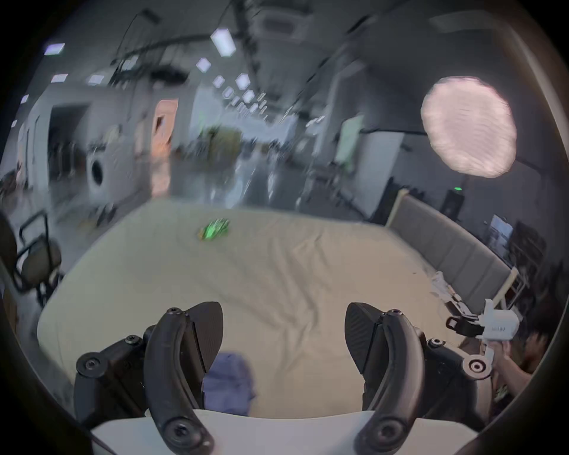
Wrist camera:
Who's closer to the camera, the point at column 167, row 192 or the point at column 193, row 237?
a) the point at column 167, row 192
b) the point at column 193, row 237
b
Please report the distance between the lens and the point at column 290, row 204.
a) 2.98m
b) 5.41m
a
Let me know the depth of the point at column 180, row 190.
a) 2.50m
b) 5.11m
a
Please compute the straight-line distance between the point at column 180, row 190 and the point at column 330, row 328.
a) 2.96m
b) 1.38m
a
Which sits closer to the camera, the point at column 334, row 225 or the point at column 330, row 328, in this frame?
a) the point at column 334, row 225
b) the point at column 330, row 328
b
Checking: how far is the point at column 350, row 129 from my camera right now?
a) 6.34m
b) 3.77m
c) 10.68m
b
